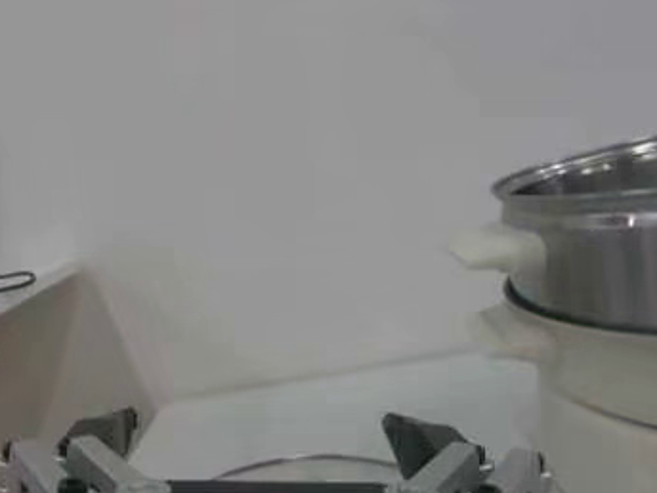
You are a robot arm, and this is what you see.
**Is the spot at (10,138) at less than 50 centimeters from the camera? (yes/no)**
no

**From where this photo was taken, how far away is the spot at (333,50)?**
approx. 72.6 centimeters

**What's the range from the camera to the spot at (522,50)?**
approx. 72.1 centimeters

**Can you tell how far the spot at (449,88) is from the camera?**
approx. 72.9 centimeters

